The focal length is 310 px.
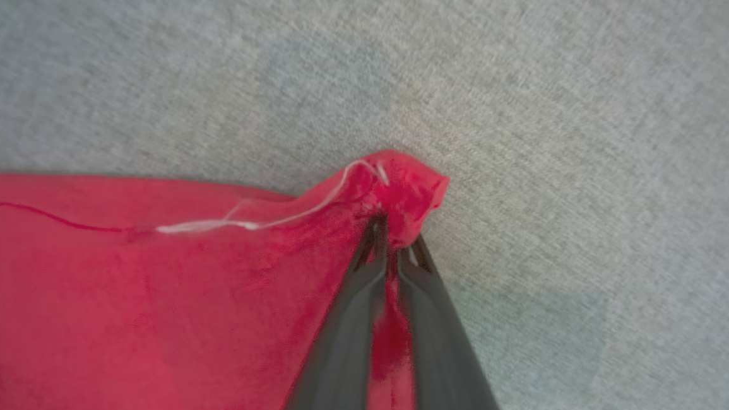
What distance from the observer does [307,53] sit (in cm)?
6.8

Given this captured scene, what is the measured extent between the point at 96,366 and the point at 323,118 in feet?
0.290

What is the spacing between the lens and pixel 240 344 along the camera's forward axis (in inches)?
3.31

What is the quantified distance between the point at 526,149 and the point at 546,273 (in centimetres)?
3.7

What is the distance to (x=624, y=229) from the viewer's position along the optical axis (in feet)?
0.278

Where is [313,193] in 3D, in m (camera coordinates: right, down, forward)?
(-0.012, -0.003, 0.074)

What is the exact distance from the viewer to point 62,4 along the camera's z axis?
0.063 meters

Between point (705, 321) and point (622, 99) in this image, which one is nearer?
point (622, 99)

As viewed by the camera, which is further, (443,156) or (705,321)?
(705,321)

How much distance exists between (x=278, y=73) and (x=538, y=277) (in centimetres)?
8.8

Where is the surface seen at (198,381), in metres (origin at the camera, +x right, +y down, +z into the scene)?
(-0.045, 0.048, 0.086)

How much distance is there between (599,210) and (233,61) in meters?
0.101

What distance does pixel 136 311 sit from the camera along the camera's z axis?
8.0 centimetres

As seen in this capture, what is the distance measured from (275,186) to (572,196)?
0.256ft

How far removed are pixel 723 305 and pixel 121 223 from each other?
0.599ft

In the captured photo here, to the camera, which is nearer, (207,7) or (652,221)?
(207,7)

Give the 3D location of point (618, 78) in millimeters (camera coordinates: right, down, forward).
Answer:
(64, -32, 73)

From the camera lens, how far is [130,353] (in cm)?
8.3

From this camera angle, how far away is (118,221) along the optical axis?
0.072m

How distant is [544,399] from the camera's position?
0.102m

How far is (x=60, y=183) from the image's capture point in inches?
2.72
